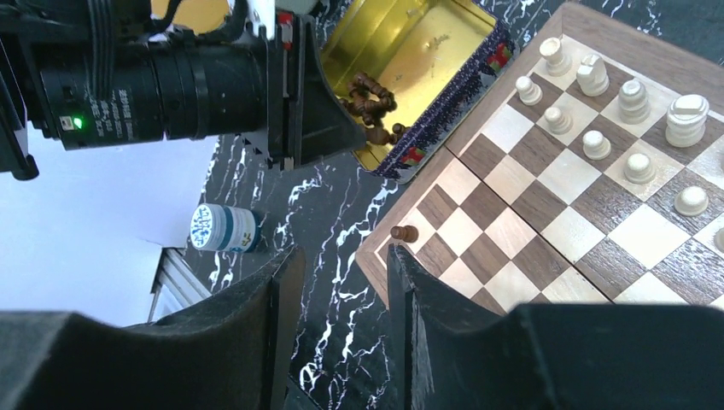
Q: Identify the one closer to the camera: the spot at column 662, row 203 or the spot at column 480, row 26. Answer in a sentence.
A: I'd say the spot at column 662, row 203.
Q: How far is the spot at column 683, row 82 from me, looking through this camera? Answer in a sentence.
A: The camera is 22.8 cm from the spot at column 683, row 82.
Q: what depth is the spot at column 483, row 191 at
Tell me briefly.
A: Close to 30.1 cm.
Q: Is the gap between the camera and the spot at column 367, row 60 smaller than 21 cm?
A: No.
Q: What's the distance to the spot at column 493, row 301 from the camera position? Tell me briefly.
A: Looks like 28.4 cm.
